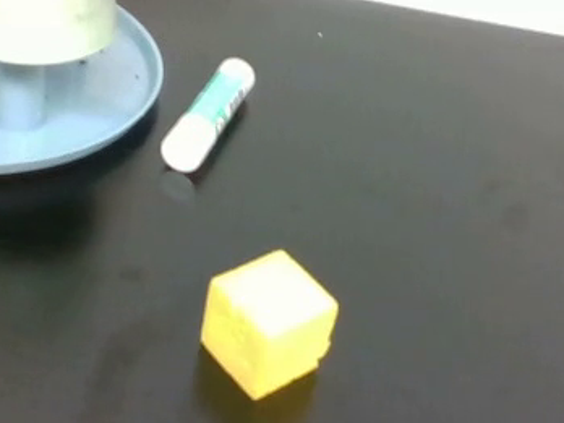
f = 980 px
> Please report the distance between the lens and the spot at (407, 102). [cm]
about 59.0 centimeters
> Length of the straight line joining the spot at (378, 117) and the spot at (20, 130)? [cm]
about 20.5 centimeters
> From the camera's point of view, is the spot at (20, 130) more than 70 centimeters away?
no
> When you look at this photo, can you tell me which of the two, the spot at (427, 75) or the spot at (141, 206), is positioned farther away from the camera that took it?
the spot at (427, 75)
